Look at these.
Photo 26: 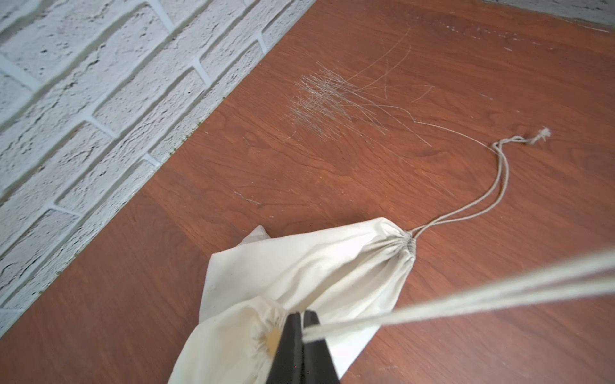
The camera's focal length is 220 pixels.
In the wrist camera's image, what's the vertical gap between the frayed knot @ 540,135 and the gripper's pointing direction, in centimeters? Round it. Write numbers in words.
up three centimetres
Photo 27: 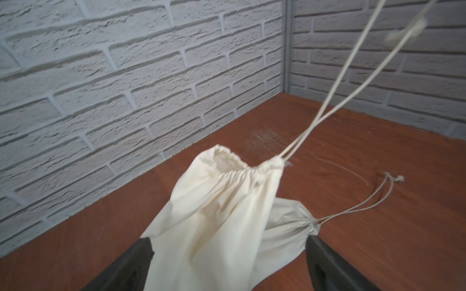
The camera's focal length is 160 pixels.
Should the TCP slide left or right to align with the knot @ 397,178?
right
